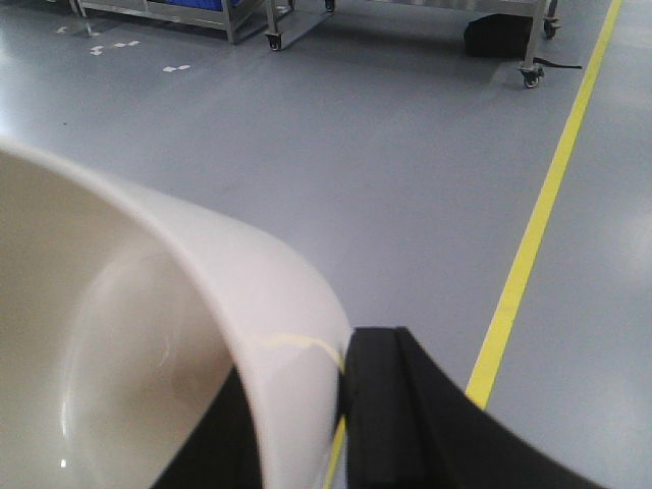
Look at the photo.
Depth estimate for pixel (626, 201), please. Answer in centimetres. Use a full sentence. The distance between the lens and pixel (626, 201) is 169.2 centimetres.
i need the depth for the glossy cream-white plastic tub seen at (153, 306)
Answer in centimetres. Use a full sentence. The depth of the glossy cream-white plastic tub seen at (153, 306) is 16.0 centimetres.
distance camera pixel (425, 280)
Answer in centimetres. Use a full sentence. In this image, the depth of pixel (425, 280) is roughly 147.0 centimetres.
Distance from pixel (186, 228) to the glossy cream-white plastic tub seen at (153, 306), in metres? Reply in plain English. Straight-line distance, the glossy cream-white plastic tub seen at (153, 306) to pixel (186, 228): 0.071 metres.
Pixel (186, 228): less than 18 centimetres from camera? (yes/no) yes
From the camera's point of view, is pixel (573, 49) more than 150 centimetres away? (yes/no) yes
